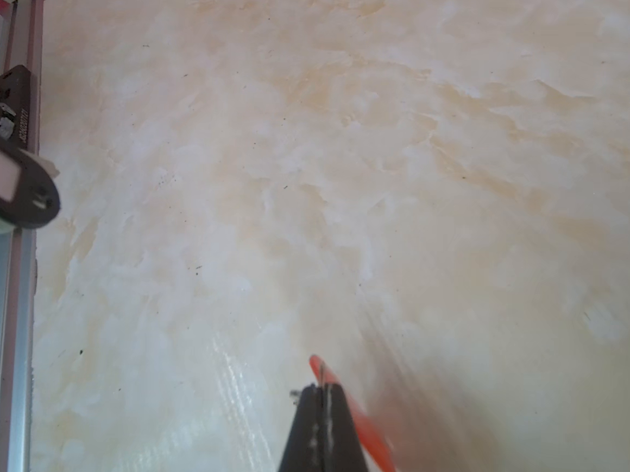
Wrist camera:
Input: Please report how much more distance separates the camera from the point at (49, 61) than from the point at (268, 345). (Unit: inches)
Output: 8 in
Input: In this picture, how far from the camera is the point at (98, 227)? (Unit: inches)
Output: 9 in
Input: Measure the point at (522, 69) to the point at (49, 95), straight line. (Unit: inches)
Output: 15 in
Input: How far from the point at (220, 142) is the point at (98, 227)? (Unit: inches)
Output: 4 in
Input: The point at (112, 140) is less than 20 in from camera, true? (yes/no)
Output: Yes
